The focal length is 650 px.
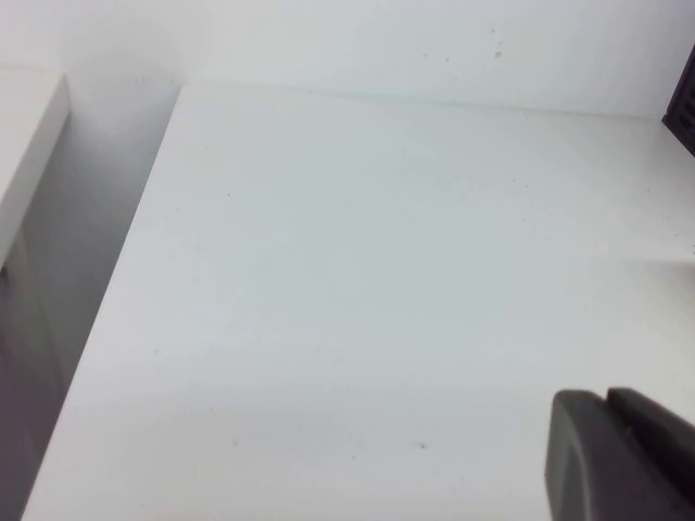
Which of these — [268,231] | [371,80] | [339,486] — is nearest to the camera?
[339,486]

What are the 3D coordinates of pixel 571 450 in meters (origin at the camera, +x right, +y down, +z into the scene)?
(0.034, 0.027, 0.098)

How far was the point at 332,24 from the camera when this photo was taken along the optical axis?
532 mm

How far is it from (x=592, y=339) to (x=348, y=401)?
150 mm

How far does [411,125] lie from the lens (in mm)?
543

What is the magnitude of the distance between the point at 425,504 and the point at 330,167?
268 mm

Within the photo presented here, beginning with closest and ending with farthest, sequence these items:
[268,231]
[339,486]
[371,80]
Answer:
[339,486]
[268,231]
[371,80]

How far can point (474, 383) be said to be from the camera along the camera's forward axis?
32.9cm

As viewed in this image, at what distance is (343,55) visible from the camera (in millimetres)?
549

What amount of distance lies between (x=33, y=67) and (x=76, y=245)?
182 mm

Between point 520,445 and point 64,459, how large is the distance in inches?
7.78

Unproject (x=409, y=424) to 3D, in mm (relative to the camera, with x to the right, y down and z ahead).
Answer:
(31, 72, 304)

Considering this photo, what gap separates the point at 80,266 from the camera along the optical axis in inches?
26.26

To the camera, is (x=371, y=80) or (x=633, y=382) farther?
(x=371, y=80)

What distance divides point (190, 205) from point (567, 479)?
350 mm

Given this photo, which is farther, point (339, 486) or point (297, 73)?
point (297, 73)

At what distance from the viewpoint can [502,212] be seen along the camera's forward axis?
46.1 centimetres

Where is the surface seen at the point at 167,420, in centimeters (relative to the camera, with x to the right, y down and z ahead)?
(-7.7, 6.7, 29.0)

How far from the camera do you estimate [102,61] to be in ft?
1.758

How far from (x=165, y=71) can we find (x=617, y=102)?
1.297 feet

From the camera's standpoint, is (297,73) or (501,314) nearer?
(501,314)

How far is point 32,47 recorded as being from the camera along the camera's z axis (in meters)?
0.524

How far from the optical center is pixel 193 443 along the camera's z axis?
28.3 centimetres
